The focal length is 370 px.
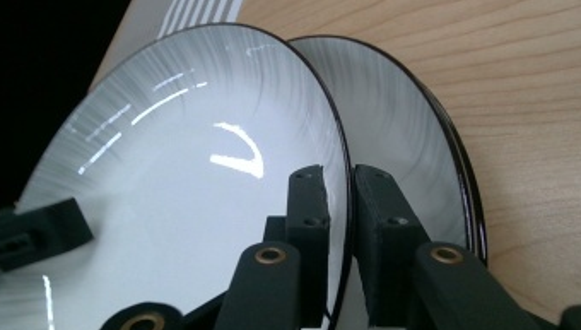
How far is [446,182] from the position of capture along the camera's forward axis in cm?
9.9

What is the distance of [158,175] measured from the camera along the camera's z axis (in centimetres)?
20.7

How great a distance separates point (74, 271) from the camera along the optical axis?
20.8 centimetres

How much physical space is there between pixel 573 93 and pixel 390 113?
56 mm

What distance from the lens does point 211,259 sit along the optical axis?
175 mm

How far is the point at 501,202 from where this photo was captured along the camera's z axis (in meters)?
0.113

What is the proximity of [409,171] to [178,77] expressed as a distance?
13.6 cm

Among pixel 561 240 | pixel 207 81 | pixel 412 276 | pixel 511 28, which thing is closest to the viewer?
pixel 412 276

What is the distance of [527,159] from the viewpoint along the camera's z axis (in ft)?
0.369

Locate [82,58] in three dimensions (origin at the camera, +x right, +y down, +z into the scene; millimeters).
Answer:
(-331, -169, 610)

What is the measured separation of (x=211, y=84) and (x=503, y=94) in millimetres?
133

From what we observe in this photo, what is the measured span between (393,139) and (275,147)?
57mm

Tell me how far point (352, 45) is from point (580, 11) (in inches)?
3.11

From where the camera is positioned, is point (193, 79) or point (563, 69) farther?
point (193, 79)

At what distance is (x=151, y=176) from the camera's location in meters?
0.209

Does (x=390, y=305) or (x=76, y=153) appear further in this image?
(x=76, y=153)

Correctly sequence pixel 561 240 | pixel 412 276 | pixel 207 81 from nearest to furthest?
pixel 412 276, pixel 561 240, pixel 207 81

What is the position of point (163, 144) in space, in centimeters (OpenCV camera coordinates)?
(-7.0, -1.1, 20.9)

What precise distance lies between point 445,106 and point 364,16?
0.080 metres

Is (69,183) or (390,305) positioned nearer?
(390,305)

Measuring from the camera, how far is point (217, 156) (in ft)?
0.622

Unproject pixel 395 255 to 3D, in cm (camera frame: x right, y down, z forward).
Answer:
(2.1, 1.8, 7.3)

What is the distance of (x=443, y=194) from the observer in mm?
99
